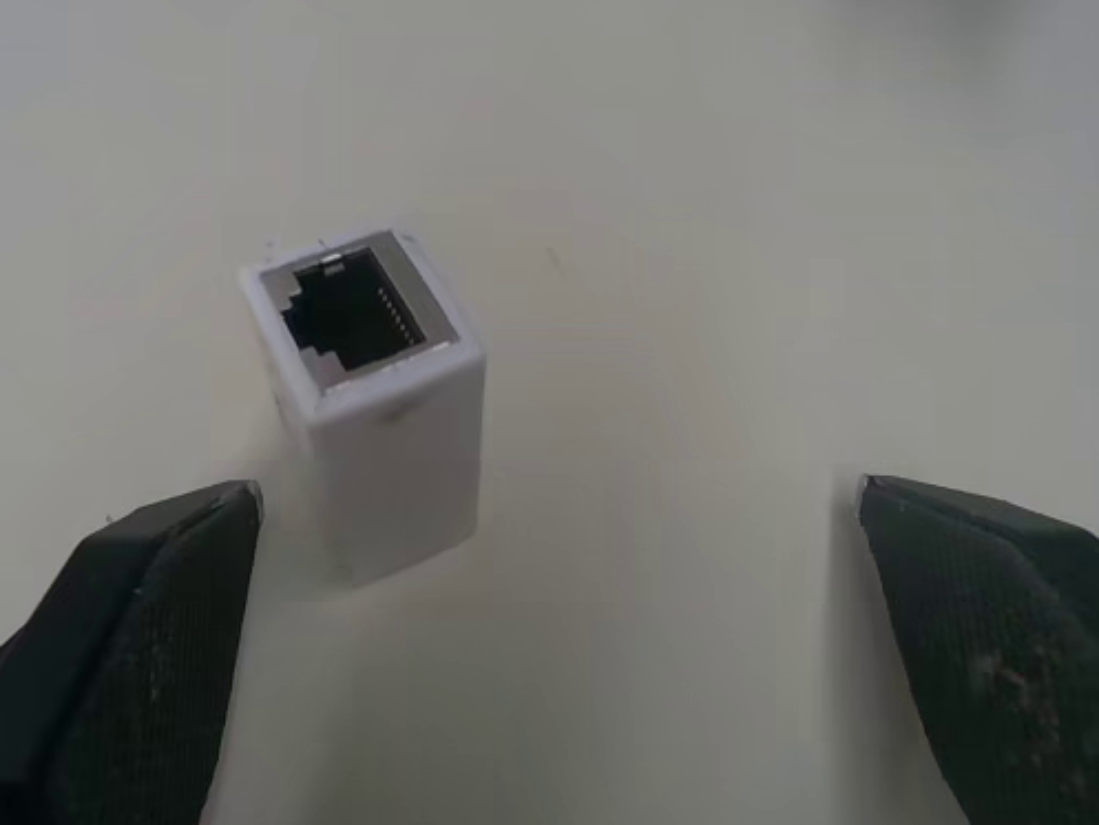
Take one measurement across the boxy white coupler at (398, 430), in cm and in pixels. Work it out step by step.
Physical size ≈ 3.6 cm
Endpoints: (336, 241), (439, 551)
Size in pixels = √((439 − 336)² + (551 − 241)²) = 327 px
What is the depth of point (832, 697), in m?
0.094
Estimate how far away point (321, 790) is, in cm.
8.8
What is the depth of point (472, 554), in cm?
10.1
